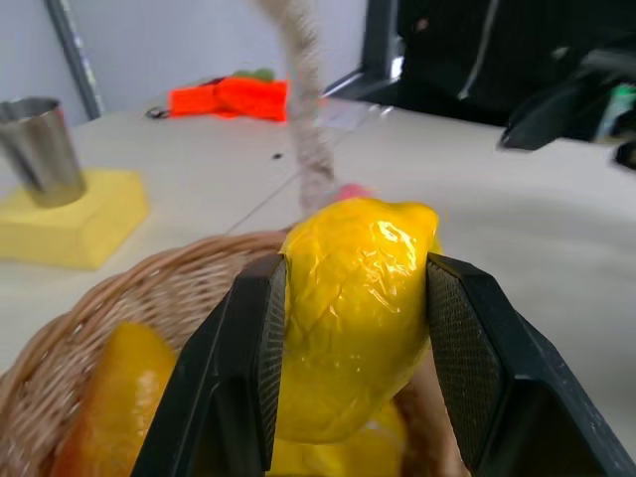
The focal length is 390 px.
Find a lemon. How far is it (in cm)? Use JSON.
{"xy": [353, 314], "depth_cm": 9.3}
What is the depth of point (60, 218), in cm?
34.8
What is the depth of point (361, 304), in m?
0.09
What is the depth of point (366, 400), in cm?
9.9
